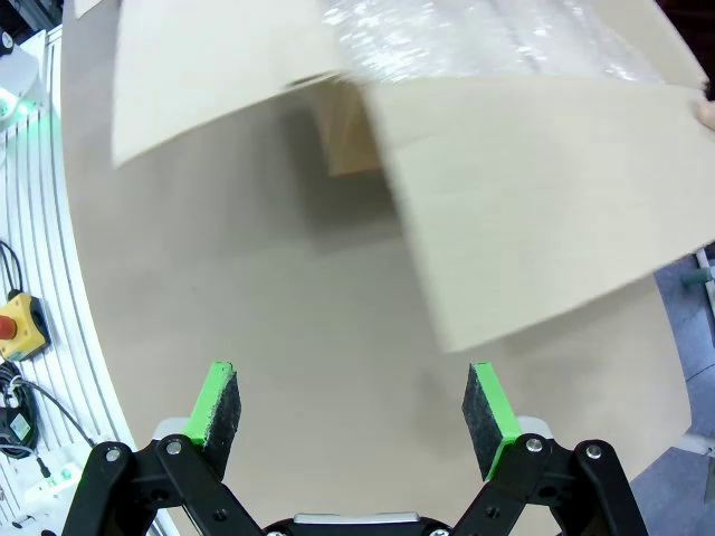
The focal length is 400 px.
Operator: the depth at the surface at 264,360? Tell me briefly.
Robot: 36.1 centimetres or so.
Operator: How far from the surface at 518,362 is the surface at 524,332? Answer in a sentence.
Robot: It comes to 3.1 centimetres.
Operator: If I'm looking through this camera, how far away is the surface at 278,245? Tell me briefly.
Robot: Looks like 37.7 centimetres.
